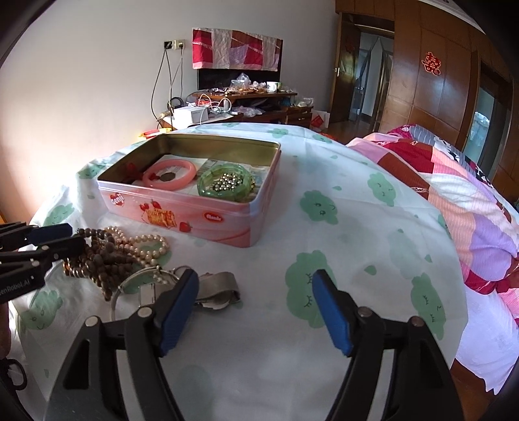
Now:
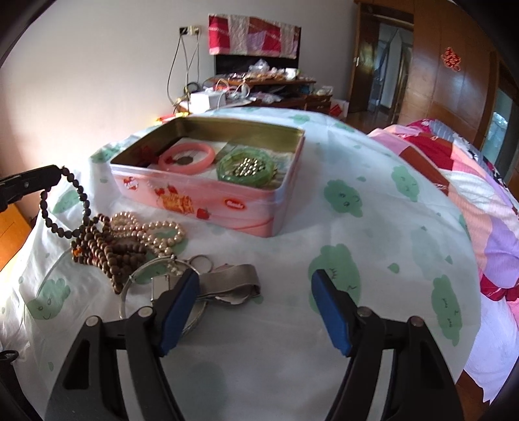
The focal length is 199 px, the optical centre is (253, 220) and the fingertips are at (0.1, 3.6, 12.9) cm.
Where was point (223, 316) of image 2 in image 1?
[205, 321]
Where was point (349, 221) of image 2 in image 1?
[325, 228]
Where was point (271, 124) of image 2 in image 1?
[250, 139]
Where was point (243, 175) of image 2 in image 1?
[223, 190]
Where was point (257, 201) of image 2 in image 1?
[235, 213]
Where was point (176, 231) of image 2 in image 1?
[161, 244]
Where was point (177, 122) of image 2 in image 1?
[159, 140]
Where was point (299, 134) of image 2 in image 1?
[276, 148]
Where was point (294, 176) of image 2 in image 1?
[270, 189]
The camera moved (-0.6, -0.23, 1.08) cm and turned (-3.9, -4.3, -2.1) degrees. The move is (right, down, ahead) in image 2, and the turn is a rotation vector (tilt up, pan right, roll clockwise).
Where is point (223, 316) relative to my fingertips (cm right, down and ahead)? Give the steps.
Same point in image 1: (205, 321)
Lens distortion: too large to triangulate
Depth by eye ≈ 11.9 cm
Right of the camera ≈ -2.0 cm
Down from the camera ≈ 6.3 cm
Offset = (right, down, depth) - fingertips = (-2.0, 6.3, 11.9) - (0.1, 3.6, 12.9) = (-2.1, 2.7, -1.0) cm
Would closing now pinch that exact spot? no
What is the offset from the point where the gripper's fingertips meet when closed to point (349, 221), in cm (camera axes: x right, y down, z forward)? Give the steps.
Same point in image 1: (325, 228)
Lens distortion: small
Without the rotation = (325, 228) rotated by (3.9, 4.3, 2.1) degrees = (342, 217)
Disparity in x = 342 - 349 = -7 px, too small to triangulate
Depth by eye ≈ 17.7 cm
Right of the camera ≈ 9.3 cm
Down from the camera ≈ 0.1 cm
Offset = (right, down, depth) - fingertips = (9.3, 0.1, 17.7) - (0.1, 3.6, 12.9) = (9.2, -3.5, 4.8) cm
Would closing now pinch that exact spot? no
